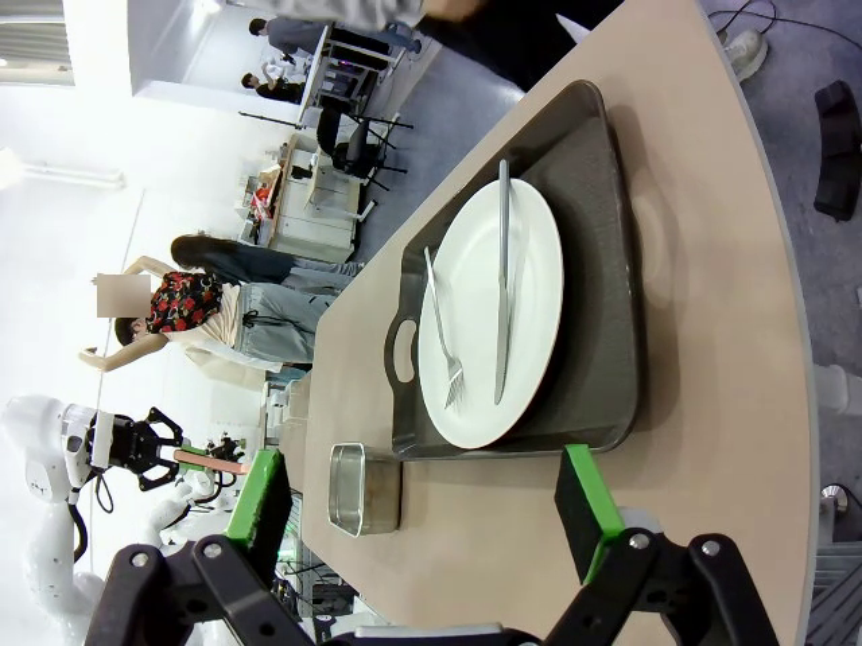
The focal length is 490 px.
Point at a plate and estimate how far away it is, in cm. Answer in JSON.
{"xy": [531, 242], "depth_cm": 40.3}
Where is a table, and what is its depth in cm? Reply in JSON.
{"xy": [701, 242], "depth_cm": 26.5}
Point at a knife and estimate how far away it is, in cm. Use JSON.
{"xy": [503, 284], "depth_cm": 42.5}
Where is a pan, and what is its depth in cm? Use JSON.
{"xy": [364, 487], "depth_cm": 58.4}
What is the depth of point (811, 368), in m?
0.194
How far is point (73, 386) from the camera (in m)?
4.172
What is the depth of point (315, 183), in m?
4.251
